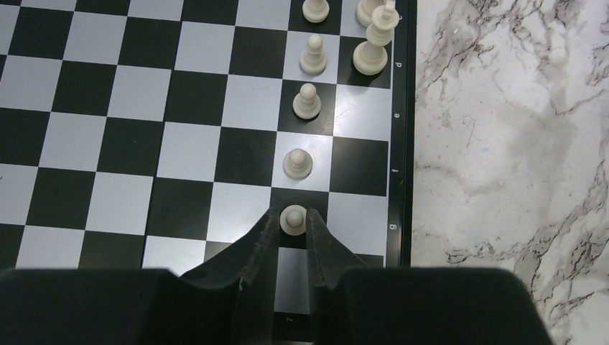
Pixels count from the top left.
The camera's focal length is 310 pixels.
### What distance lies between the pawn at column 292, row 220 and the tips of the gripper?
1.2 centimetres

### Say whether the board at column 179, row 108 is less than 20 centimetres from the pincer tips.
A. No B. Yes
B. Yes

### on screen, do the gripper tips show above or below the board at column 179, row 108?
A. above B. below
B. below

